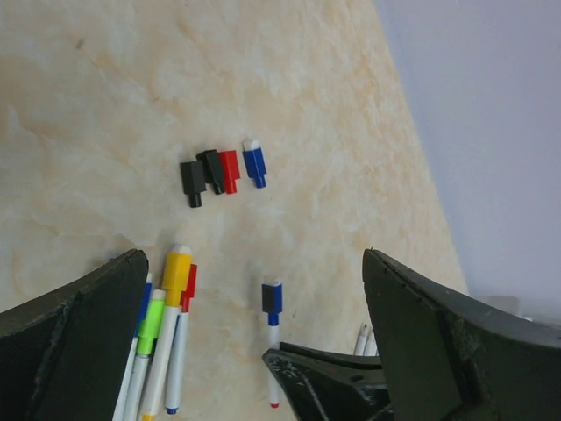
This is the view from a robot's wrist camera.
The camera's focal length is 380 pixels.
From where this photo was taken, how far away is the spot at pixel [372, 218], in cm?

51

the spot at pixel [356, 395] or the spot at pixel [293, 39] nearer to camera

spot at pixel [356, 395]

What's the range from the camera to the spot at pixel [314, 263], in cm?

40

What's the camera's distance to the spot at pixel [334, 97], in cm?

43

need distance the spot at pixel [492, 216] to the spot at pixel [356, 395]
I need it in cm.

59

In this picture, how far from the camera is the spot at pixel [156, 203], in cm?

25

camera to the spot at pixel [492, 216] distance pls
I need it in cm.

72

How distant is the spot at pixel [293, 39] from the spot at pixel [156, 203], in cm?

22

